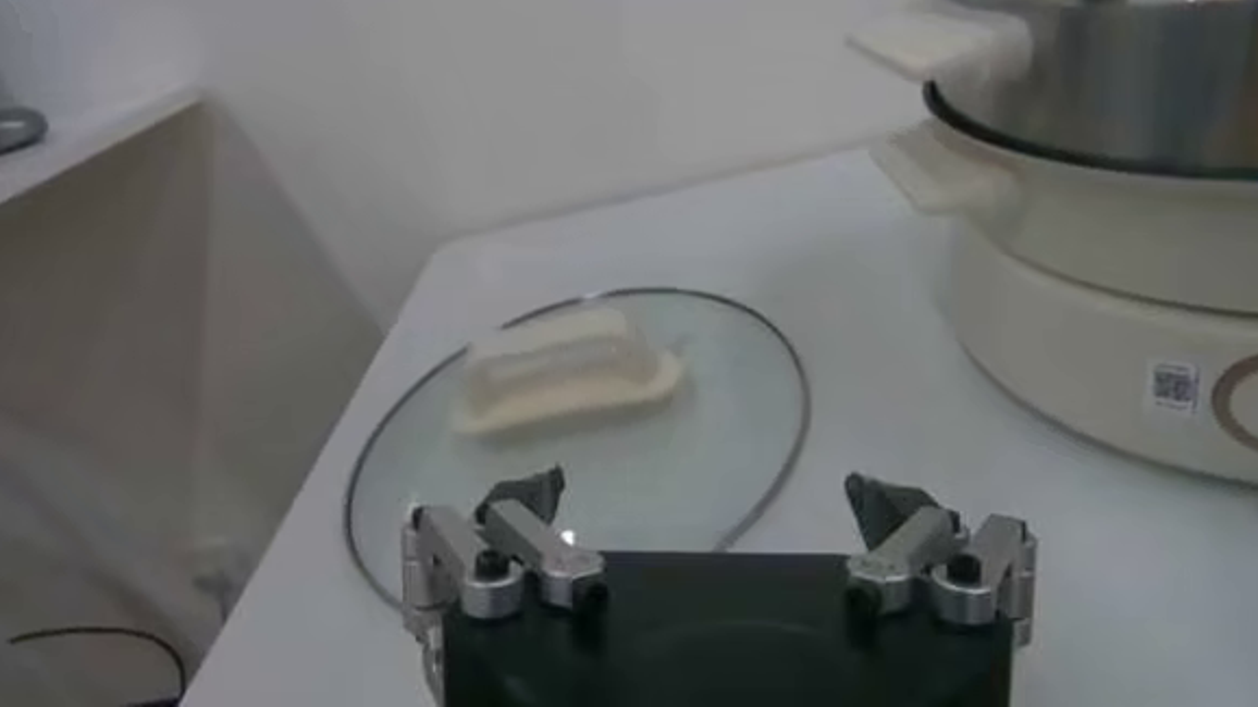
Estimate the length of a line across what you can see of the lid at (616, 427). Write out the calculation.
Physical span ≈ 28.6 cm
Endpoints: (355, 470), (808, 397)
Apparent span = √((808 − 355)² + (470 − 397)²) = 459 px
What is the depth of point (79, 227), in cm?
71.6
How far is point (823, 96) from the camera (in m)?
0.662
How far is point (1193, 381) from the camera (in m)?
0.277
